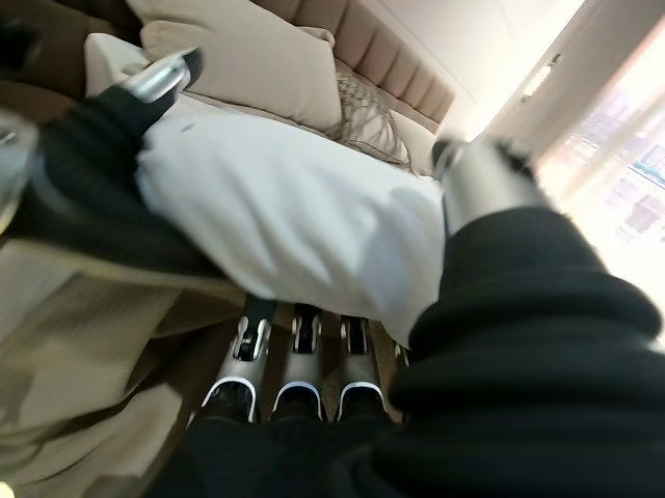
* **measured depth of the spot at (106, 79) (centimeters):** 70.6
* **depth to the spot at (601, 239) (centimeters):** 238.8
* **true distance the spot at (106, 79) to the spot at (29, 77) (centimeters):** 19.3
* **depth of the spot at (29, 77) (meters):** 0.725
